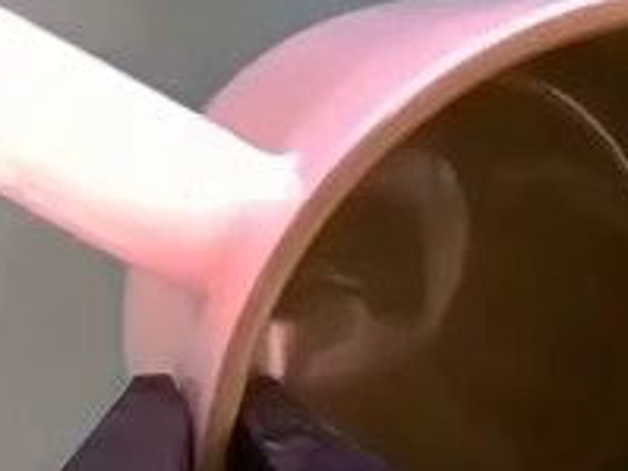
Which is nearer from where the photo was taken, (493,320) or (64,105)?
(64,105)

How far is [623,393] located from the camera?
0.570ft

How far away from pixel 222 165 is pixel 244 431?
1.16 inches

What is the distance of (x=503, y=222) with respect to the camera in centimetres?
17.1

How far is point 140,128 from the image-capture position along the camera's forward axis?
107 millimetres

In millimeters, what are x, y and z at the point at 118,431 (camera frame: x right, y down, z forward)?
(-17, 17, 87)

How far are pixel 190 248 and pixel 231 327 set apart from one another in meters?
0.01

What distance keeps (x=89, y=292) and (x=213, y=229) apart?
4.61 inches

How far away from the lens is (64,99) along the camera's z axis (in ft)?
0.35

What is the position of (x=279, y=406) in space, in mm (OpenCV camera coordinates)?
(-4, 16, 98)

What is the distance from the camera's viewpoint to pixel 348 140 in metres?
0.10

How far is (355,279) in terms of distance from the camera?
16.7 centimetres

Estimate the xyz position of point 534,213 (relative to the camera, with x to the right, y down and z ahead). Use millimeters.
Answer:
(34, -3, 171)

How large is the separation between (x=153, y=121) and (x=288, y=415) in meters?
0.03

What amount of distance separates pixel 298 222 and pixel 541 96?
0.265 feet

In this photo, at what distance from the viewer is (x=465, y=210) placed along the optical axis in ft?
0.56

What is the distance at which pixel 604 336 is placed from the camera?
174 millimetres

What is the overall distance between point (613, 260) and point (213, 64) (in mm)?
90

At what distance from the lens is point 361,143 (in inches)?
3.86
